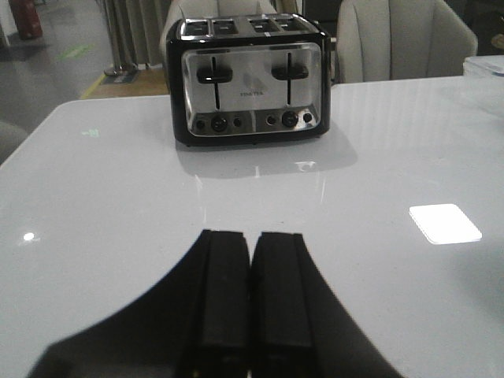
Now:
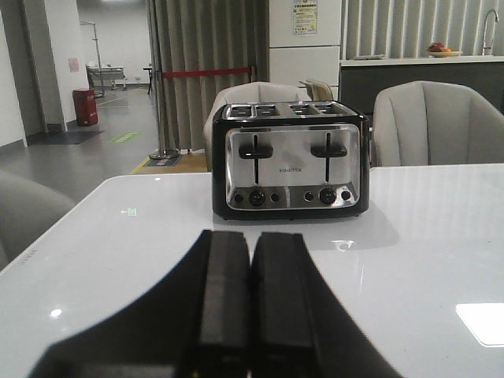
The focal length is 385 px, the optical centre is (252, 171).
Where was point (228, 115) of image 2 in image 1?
[183, 33]
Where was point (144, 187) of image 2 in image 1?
[100, 113]
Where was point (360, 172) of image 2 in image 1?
[321, 92]
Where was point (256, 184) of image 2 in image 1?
[217, 109]
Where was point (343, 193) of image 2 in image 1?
[305, 115]
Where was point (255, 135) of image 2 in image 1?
[213, 56]
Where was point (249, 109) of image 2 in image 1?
[205, 24]
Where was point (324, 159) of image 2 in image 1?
[285, 81]
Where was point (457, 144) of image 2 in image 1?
[419, 54]
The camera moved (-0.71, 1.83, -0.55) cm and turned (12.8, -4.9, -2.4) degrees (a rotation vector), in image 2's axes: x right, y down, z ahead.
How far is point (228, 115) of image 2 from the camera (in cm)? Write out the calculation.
Match in image 1: (183, 33)
Lens distortion: small
Corrected for the turn = (183, 33) rotated by (-12.8, 4.9, 2.4) degrees = (223, 123)
Parallax in y = 123 − 115 = 8 px, too small to triangulate
Estimated depth ≈ 66.7 cm
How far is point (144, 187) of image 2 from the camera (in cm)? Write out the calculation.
Match in image 1: (100, 113)
Lens distortion: small
Corrected for the turn = (100, 113) rotated by (-12.8, 4.9, 2.4) degrees = (139, 195)
Parallax in y = 195 − 187 = 8 px, too small to triangulate
Estimated depth ≈ 85.5 cm
